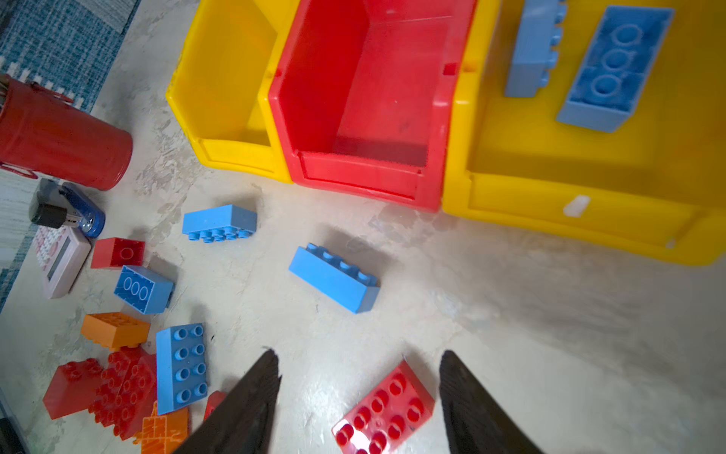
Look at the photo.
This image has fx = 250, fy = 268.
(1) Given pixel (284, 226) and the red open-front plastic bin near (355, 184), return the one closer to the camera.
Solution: The red open-front plastic bin near (355, 184).
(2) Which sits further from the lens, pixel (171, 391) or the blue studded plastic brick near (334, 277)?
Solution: Pixel (171, 391).
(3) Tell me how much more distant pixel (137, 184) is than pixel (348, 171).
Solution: Approximately 17.0 centimeters.
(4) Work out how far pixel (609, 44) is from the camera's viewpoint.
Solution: Approximately 15.4 centimeters.
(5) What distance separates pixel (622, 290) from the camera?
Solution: Approximately 15.0 centimeters.
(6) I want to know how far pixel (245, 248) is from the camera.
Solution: Approximately 26.3 centimeters.
